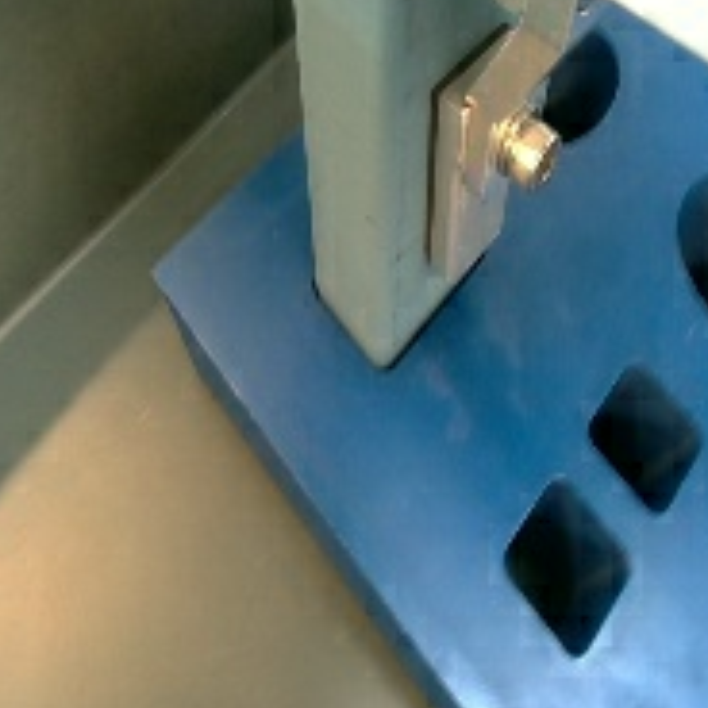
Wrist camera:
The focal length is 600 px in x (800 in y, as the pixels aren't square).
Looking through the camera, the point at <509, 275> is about 16 cm away.
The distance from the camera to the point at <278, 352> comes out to 15 cm.
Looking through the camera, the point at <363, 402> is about 14 cm away.
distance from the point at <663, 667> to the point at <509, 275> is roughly 8 cm
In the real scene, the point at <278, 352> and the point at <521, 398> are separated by 6 cm, point to point.
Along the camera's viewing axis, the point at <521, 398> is 14 cm out.
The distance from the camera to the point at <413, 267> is 13 cm.
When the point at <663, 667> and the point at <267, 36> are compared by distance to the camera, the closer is the point at <663, 667>.
